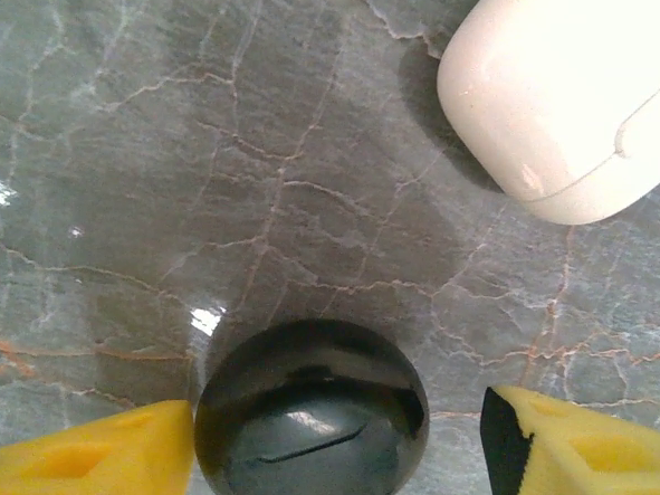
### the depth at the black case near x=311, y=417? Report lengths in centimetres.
7.9 centimetres

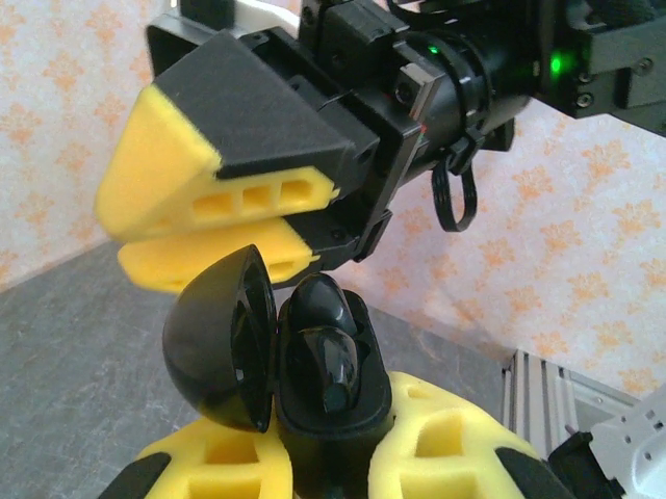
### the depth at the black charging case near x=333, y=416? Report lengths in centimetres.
6.7 centimetres

